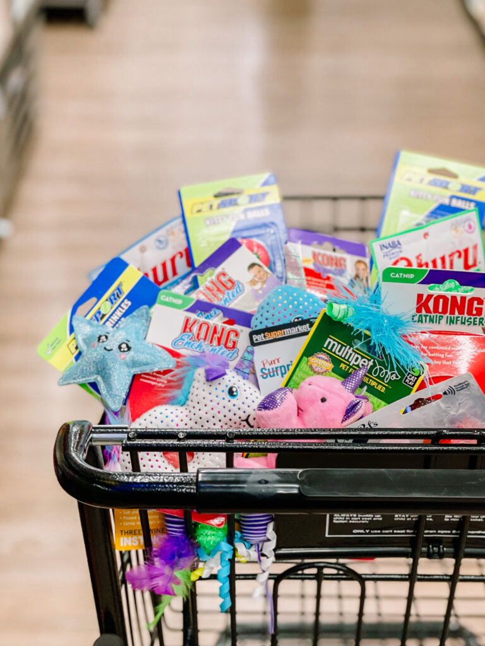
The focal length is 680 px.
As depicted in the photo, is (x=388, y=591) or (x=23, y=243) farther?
(x=23, y=243)

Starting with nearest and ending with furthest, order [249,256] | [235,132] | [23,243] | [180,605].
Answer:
[249,256], [180,605], [23,243], [235,132]

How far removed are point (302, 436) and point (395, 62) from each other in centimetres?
317

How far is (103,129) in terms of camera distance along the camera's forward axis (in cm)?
279

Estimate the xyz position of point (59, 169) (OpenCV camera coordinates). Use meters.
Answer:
(-0.69, -0.58, 2.53)

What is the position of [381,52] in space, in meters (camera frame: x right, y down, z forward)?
(0.70, -1.38, 3.42)

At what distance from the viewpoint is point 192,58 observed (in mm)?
3383

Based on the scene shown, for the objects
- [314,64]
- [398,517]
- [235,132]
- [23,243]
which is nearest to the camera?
[398,517]

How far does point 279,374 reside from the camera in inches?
28.4

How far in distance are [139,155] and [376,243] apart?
6.35ft

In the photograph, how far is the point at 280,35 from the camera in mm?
3662

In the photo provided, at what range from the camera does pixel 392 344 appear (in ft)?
2.20

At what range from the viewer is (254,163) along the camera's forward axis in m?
2.57

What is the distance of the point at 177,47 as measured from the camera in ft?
11.5

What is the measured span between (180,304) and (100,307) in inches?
3.9

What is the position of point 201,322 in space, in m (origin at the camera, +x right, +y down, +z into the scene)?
(-0.05, 0.00, 0.76)

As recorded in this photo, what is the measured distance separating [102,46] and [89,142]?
1.07 m

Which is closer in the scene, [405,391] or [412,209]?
[405,391]

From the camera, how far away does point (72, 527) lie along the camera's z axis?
1.38m

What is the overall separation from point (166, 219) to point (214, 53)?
155 centimetres

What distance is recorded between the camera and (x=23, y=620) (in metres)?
1.23

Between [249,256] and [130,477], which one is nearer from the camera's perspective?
[130,477]

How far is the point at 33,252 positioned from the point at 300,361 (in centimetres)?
162
